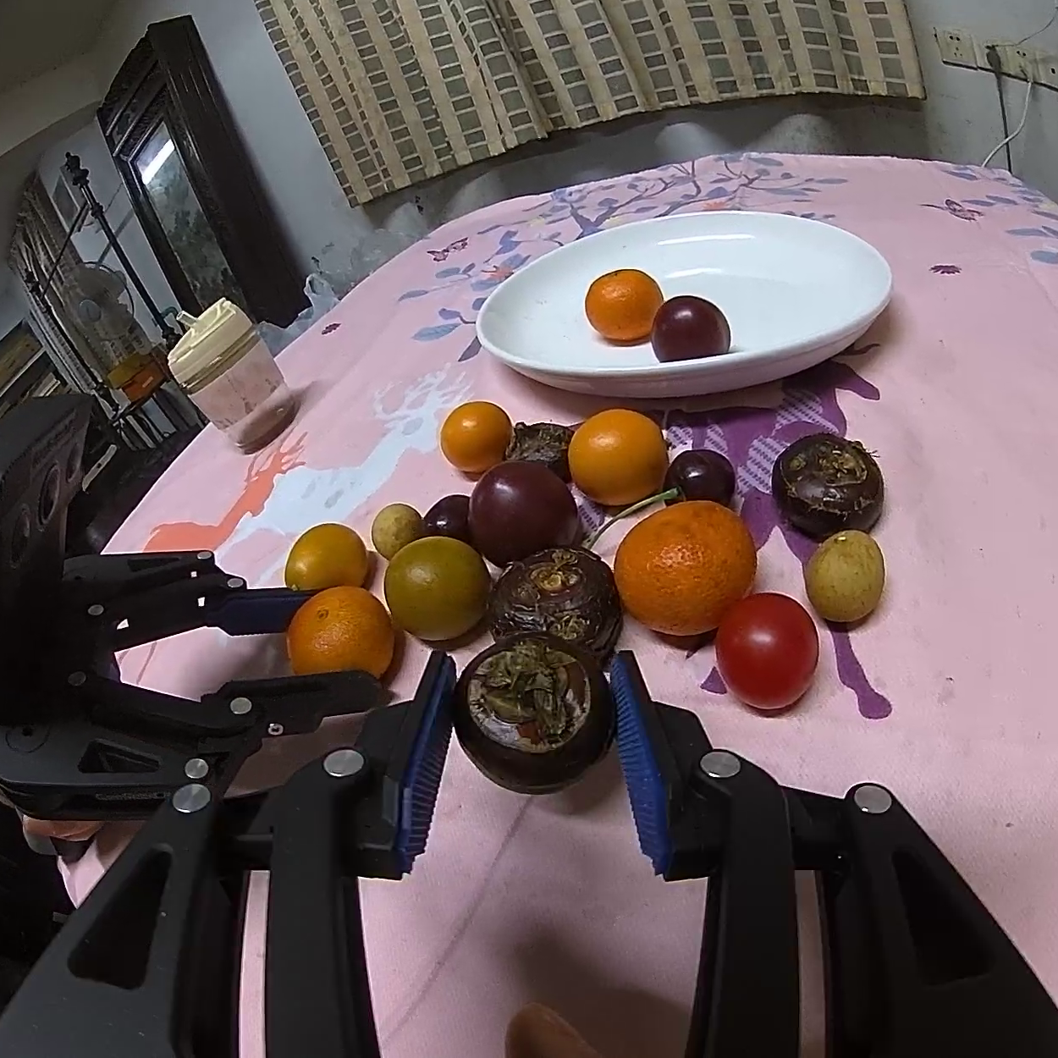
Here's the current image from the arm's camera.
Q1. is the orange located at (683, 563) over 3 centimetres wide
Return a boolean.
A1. True

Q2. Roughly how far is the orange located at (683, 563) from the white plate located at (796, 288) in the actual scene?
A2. About 24.5 centimetres.

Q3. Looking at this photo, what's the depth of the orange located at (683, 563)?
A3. About 13.8 centimetres.

